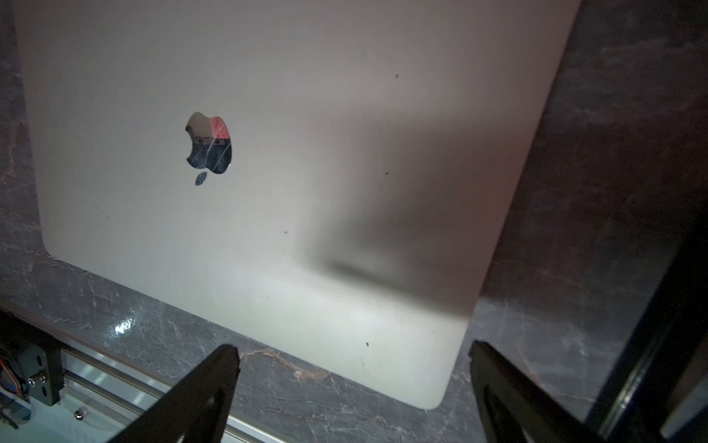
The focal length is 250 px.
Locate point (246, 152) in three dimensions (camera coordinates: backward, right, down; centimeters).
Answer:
(-13.4, -5.5, -3.2)

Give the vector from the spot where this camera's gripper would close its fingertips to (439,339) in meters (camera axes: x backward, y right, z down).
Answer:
(-0.033, 0.046, 0.008)

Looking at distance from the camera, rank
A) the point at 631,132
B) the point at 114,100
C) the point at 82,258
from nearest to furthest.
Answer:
1. the point at 631,132
2. the point at 114,100
3. the point at 82,258

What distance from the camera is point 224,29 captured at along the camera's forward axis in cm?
12.5

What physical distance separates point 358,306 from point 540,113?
116mm

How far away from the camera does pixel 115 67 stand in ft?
0.483

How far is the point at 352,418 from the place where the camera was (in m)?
0.169

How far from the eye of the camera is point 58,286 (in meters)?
0.222

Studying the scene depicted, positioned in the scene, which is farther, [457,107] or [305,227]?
[305,227]

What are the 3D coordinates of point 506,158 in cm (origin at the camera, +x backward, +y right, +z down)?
(-10.5, 6.7, -2.3)

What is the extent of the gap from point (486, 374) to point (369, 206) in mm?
77

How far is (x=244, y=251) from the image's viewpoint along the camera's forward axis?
5.78 inches

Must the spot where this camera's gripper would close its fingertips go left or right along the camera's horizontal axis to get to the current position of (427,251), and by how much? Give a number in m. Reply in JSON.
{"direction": "right", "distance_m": 0.037}

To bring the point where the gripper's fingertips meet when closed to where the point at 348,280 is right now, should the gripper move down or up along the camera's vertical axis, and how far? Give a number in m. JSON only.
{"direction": "up", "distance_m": 0.019}

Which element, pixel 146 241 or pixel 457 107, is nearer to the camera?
pixel 457 107

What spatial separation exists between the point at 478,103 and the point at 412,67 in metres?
0.031

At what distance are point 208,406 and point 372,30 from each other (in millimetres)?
147

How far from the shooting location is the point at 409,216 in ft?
0.394

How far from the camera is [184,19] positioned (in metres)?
0.130

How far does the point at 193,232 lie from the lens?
154 mm

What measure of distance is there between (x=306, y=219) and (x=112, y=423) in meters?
0.294

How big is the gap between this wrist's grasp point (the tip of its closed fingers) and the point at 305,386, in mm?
104

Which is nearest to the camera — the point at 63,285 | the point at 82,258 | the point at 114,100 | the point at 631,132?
the point at 631,132

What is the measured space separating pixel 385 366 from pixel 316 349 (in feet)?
0.135

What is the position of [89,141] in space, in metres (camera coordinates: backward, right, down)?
(-0.164, -0.173, -0.046)

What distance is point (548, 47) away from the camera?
9.4cm
